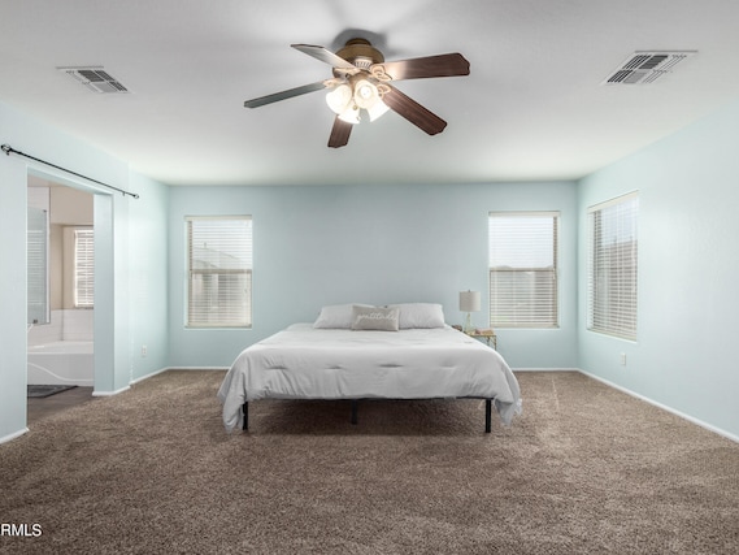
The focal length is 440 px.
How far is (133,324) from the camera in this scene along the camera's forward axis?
16.3 feet

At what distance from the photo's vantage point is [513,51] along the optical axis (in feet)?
7.97

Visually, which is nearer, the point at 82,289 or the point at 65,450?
the point at 65,450

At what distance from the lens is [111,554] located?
1.80 metres

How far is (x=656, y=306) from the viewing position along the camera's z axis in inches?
159

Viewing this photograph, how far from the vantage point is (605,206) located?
195 inches

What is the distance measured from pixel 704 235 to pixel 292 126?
134 inches

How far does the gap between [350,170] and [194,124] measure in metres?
1.92

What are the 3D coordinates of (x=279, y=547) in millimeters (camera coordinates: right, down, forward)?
(-382, 1151, 1855)

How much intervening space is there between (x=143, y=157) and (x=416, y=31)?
343 cm

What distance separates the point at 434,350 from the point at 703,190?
8.13 ft

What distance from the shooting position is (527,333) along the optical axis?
558cm

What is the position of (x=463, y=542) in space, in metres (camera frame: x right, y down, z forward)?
(0.40, 1.15, 1.89)

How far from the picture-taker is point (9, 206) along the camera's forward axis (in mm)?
3193

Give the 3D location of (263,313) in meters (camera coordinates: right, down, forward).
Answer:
(-1.41, 0.48, 5.75)

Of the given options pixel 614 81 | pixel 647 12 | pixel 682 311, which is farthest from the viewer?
pixel 682 311

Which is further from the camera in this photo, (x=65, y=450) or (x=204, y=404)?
(x=204, y=404)

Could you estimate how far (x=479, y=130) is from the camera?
3.70 meters

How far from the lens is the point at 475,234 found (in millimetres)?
5663

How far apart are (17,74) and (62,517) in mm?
2596

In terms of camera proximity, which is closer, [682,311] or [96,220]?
[682,311]

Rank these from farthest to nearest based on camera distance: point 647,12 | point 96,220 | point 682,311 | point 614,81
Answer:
point 96,220 → point 682,311 → point 614,81 → point 647,12

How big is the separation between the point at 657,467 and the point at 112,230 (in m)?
5.05
